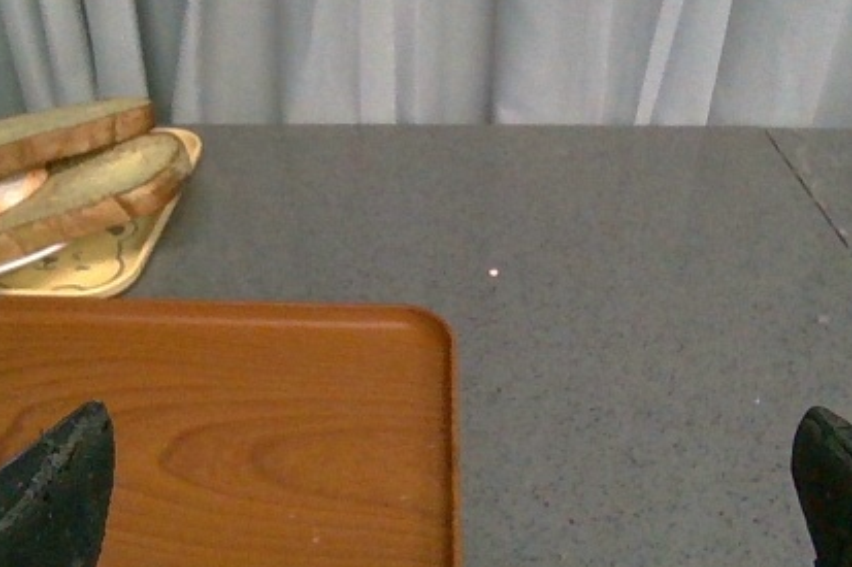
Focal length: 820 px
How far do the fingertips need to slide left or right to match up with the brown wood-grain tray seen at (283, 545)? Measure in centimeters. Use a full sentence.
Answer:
To be in line with the brown wood-grain tray seen at (283, 545), the fingertips should slide 5.4 cm left.
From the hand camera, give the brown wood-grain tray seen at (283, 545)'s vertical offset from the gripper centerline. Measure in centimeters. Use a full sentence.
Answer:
According to the wrist camera, the brown wood-grain tray seen at (283, 545) sits relative to the claw's center line at 22.8 cm down.
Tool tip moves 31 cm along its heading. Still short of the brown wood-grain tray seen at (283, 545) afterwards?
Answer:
no
